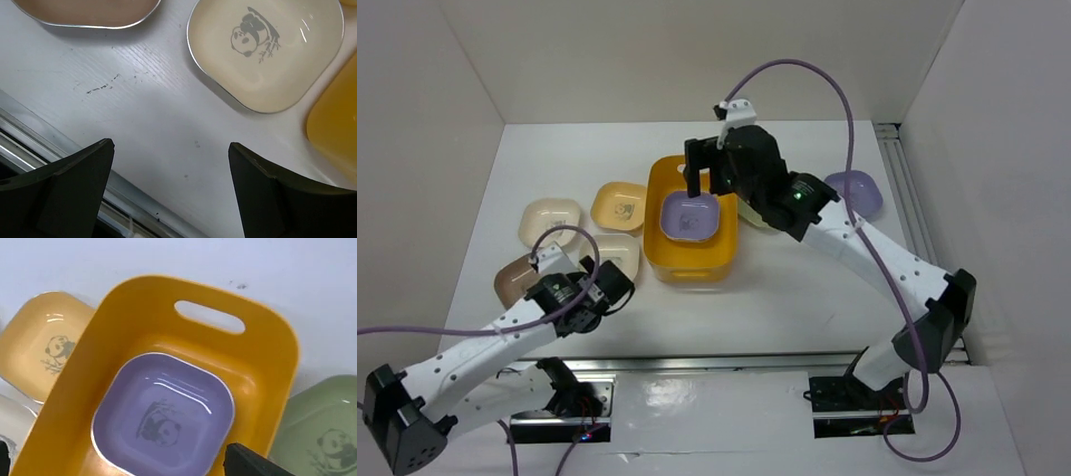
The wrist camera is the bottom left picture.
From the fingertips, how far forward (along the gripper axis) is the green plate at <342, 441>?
Moving straight along its axis, the tool tip reaches the level of the green plate at <342, 441> after 158 mm.

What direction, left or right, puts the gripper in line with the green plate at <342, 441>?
The green plate at <342, 441> lies to the gripper's right.

